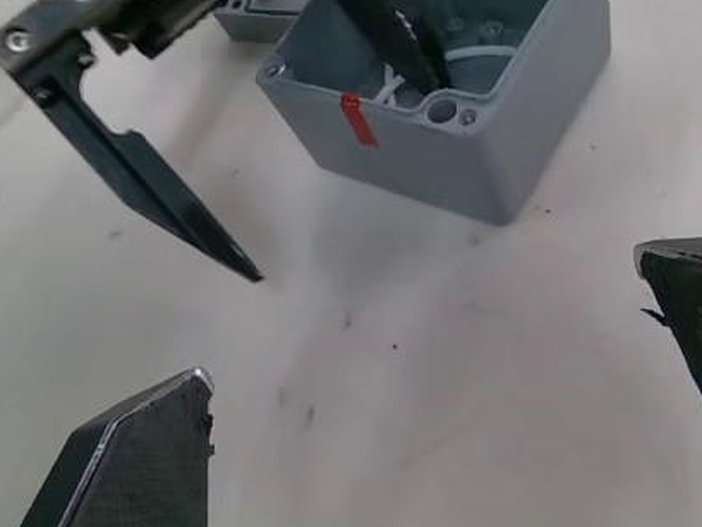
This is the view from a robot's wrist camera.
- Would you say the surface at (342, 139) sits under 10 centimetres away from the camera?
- no
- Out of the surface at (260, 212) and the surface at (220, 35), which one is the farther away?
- the surface at (220, 35)
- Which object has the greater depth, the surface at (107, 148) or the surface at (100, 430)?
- the surface at (107, 148)
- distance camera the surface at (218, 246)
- 18.4 centimetres
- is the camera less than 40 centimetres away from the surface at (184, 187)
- yes
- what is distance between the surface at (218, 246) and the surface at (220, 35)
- 11.5 centimetres
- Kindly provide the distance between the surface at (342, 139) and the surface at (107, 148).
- 6.3 centimetres
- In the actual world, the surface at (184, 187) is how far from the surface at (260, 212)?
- 3.9 centimetres
